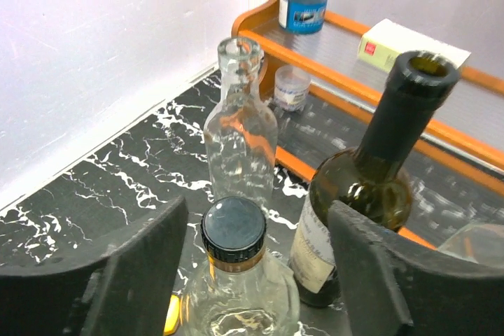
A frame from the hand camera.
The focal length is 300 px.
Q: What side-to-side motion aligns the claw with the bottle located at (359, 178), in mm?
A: right by 67 mm
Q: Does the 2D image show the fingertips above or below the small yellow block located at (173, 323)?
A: above
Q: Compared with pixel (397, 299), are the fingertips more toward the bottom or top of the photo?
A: top
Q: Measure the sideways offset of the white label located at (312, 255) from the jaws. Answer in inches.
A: right by 1.8 in
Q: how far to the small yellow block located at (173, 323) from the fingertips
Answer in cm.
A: 23.9 cm
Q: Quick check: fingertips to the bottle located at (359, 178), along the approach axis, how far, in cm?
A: 4.0 cm
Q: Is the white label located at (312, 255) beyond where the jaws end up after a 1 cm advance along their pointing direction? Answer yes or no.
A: yes
